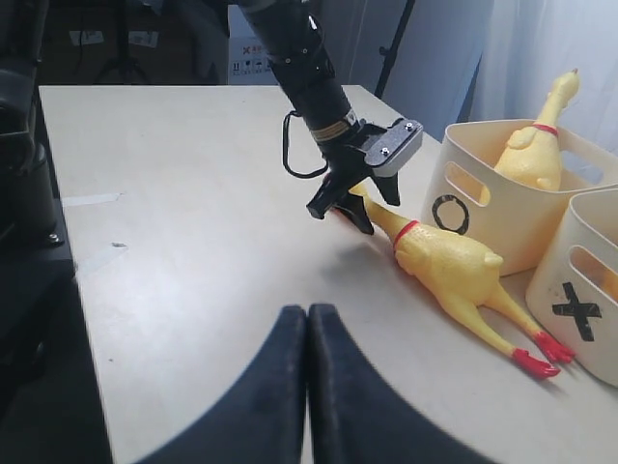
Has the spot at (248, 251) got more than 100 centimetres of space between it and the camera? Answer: no
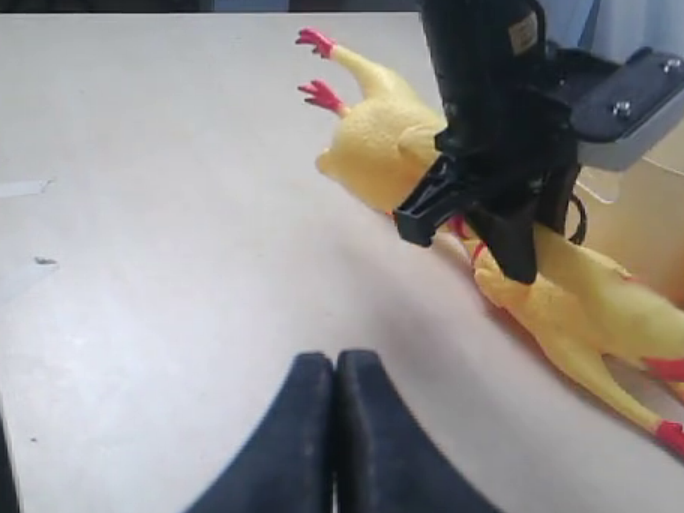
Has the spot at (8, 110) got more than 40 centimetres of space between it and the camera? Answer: yes
